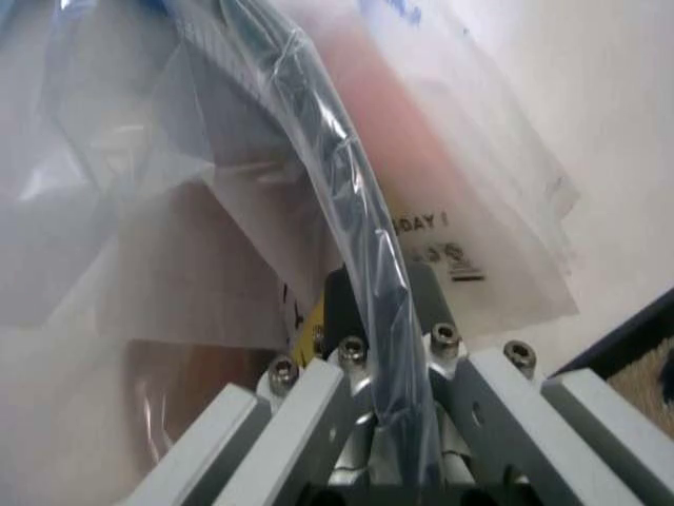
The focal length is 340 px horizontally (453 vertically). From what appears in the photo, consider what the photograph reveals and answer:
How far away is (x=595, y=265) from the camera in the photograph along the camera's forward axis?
0.36 meters

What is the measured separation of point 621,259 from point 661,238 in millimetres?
37

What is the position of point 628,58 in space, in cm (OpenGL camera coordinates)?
(24.5, 12.2, -28.0)

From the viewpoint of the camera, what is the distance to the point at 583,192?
12.97 inches

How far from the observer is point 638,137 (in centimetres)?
30.6

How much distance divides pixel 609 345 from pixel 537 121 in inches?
9.68

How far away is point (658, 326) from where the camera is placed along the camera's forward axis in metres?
0.39

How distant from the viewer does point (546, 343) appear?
41.0 centimetres

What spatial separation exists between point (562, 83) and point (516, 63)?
0.146 feet

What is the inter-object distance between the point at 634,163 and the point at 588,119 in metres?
0.06

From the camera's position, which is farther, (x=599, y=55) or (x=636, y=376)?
(x=636, y=376)

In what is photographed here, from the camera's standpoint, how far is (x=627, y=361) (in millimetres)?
413

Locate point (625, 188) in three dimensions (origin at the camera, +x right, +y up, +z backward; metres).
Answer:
(0.282, 0.049, -0.326)

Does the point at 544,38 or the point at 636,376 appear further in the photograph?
the point at 636,376

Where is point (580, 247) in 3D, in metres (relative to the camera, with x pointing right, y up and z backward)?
(0.258, 0.007, -0.353)

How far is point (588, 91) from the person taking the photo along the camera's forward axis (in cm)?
29.2

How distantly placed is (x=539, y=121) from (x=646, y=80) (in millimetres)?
84

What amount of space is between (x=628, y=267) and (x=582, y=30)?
0.20 metres

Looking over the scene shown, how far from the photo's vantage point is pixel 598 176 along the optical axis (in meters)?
0.32

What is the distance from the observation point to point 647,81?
0.29 metres
